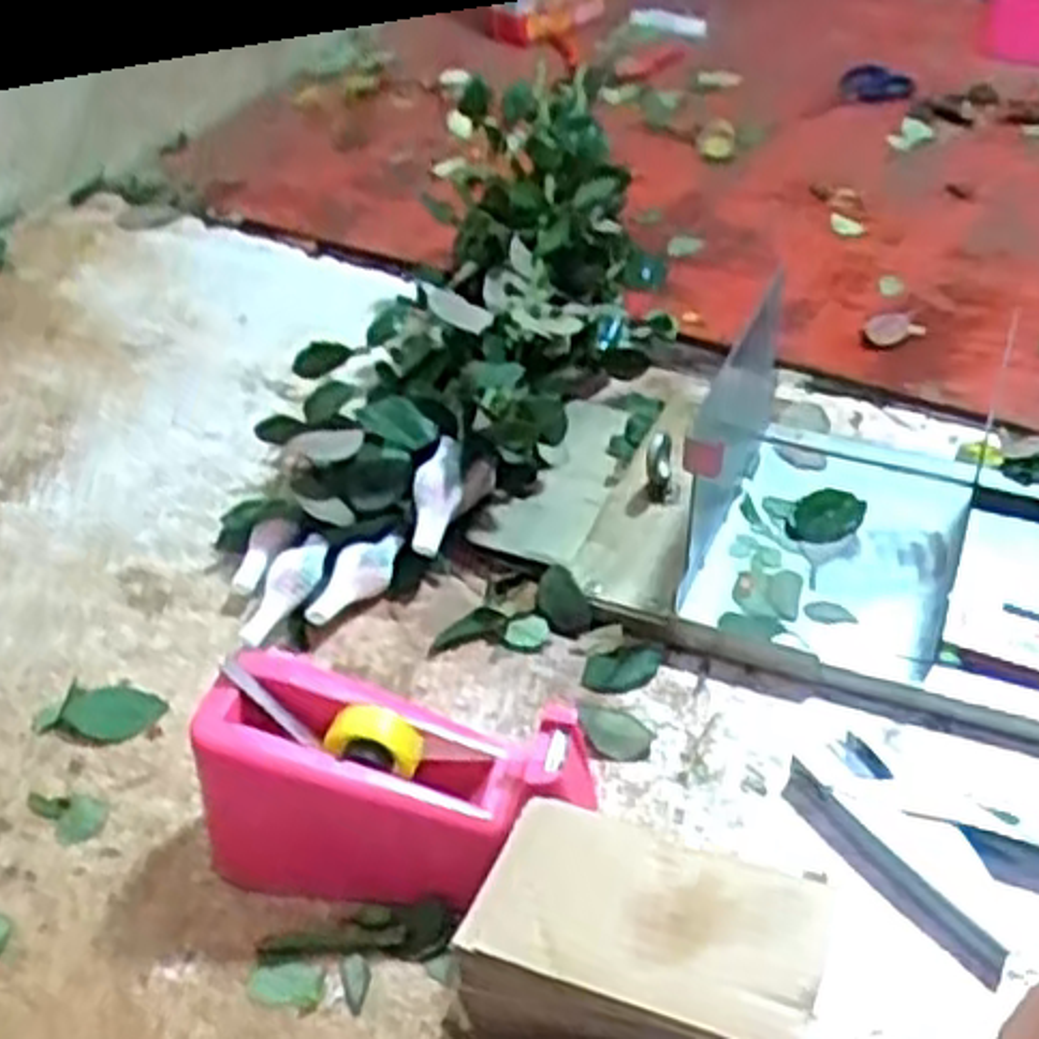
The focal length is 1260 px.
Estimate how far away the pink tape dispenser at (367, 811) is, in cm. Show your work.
Edge pixels: (190, 728), (597, 809)
Real span ≈ 21.3 cm
Span in the image = √((597 − 190)² + (809 − 728)²) = 415 px
Distance from the camera = focal length × real span / span in the image = 1260 × 21.3 / 415 = 64.7 cm
